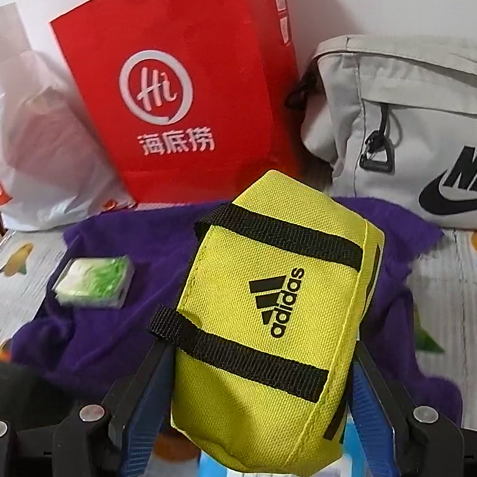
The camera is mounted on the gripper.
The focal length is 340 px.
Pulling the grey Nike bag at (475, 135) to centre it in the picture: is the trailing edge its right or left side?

Right

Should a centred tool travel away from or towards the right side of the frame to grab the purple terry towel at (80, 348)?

Away from

